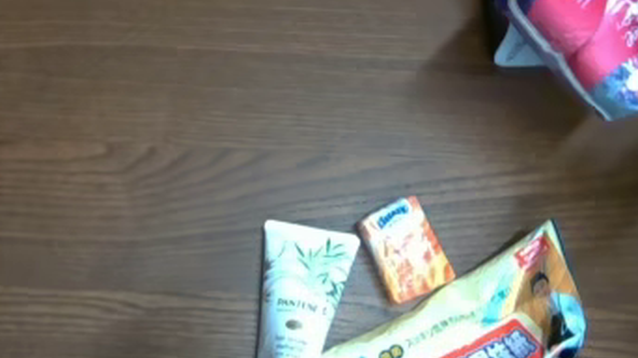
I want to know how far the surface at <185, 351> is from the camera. Depth: 46.6 cm.
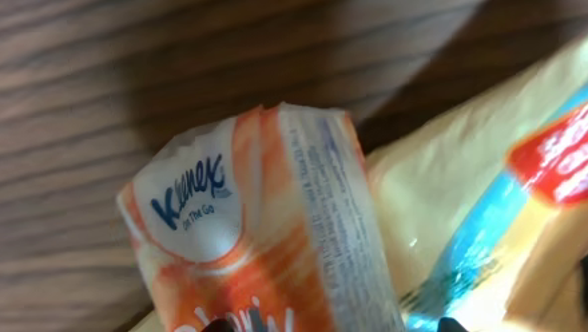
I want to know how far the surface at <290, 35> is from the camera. Depth: 10.4 cm.
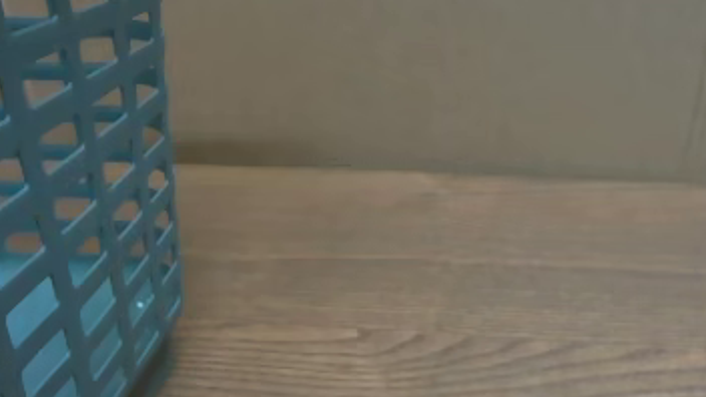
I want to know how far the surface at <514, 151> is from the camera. Depth: 60.2 cm.
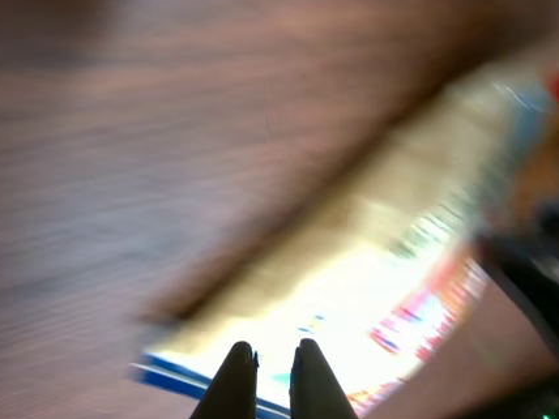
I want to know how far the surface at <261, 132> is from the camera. Depth: 14.9 cm.
